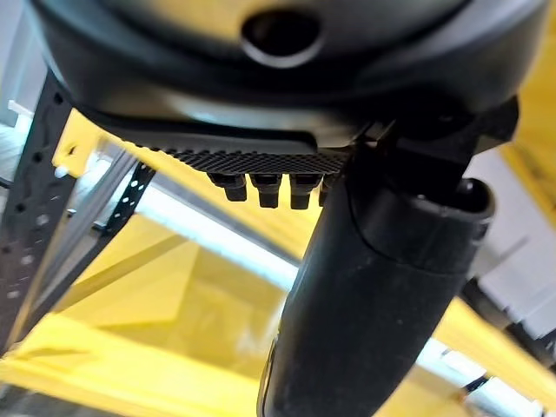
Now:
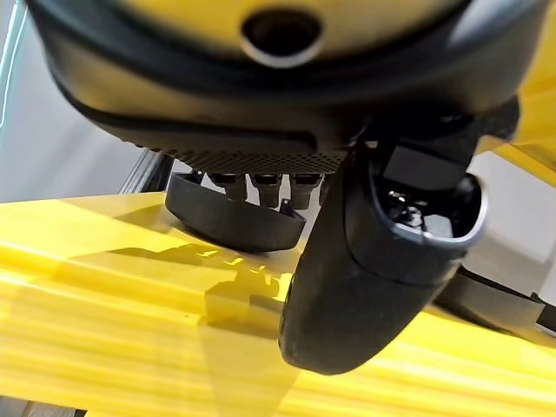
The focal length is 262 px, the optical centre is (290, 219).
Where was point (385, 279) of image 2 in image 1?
on the gripper
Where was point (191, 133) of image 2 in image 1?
on the gripper
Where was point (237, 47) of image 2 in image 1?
on the gripper
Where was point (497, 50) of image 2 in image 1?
on the gripper
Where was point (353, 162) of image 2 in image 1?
on the gripper
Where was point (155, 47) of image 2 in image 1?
on the gripper
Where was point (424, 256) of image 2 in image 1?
on the gripper
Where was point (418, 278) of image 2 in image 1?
on the gripper
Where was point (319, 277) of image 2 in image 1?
on the gripper
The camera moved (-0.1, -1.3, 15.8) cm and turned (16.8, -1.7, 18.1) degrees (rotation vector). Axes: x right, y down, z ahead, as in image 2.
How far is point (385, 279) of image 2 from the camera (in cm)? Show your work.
Same point in image 1: it moves with the camera, so can't triangulate
Depth ≈ 6.7 cm
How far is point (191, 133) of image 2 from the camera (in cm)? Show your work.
Same point in image 1: it moves with the camera, so can't triangulate
Depth ≈ 6.2 cm
